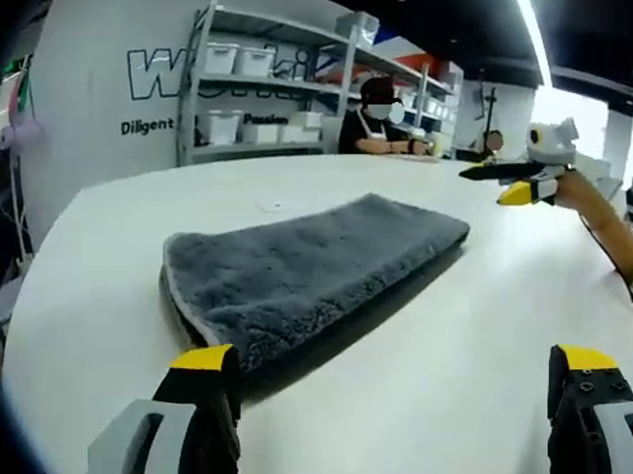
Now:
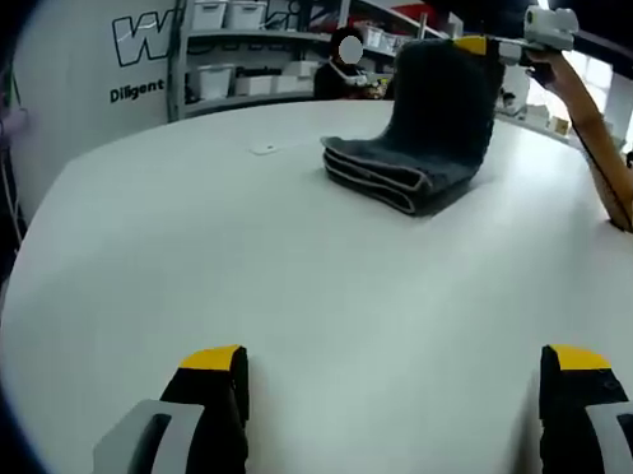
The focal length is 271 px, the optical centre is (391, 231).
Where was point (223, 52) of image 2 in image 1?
[232, 98]
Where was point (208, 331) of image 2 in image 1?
hidden
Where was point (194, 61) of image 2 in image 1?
[204, 104]
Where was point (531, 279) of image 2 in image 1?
[525, 333]
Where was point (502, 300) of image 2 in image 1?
[495, 354]
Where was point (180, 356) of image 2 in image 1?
hidden
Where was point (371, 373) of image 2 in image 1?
[373, 421]
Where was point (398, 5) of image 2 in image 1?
[400, 56]
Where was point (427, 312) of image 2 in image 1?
[425, 368]
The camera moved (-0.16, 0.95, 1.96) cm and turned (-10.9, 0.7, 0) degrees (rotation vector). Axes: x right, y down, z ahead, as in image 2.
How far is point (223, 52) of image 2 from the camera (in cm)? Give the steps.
In image 1: (232, 98)
Lens distortion: too large to triangulate
Depth ≈ 173.4 cm
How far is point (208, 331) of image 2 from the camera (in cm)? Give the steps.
In image 1: hidden, so can't triangulate
Depth ≈ 12.1 cm
